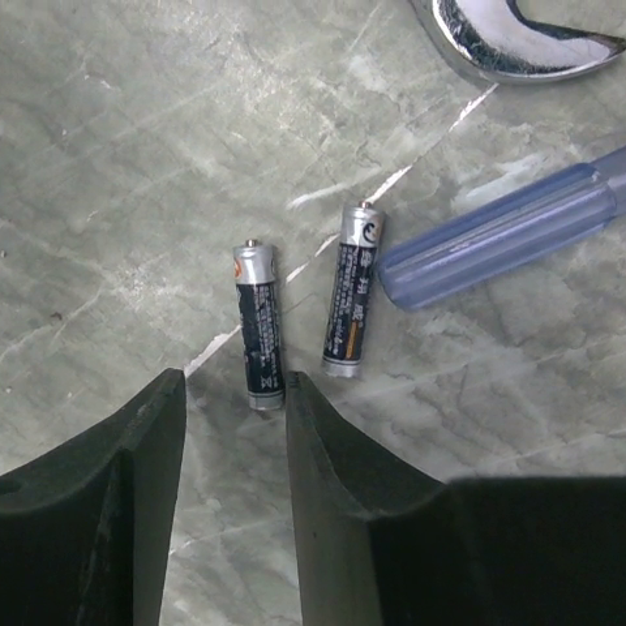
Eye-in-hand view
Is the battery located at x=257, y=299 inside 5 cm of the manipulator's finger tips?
Yes.
